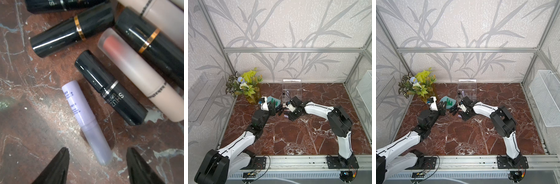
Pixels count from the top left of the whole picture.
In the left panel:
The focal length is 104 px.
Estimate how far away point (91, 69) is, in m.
0.09
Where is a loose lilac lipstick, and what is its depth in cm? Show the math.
Location: (87, 121)
Edges: (67, 82), (108, 163)
Size in pixels = √((108 − 67)² + (163 − 82)²) = 91 px
Physical size ≈ 8.2 cm
Depth = focal length × physical size / size in pixels = 104 × 8.2 / 91 = 9.4 cm
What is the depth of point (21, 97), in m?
0.13
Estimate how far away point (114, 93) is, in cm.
8.7
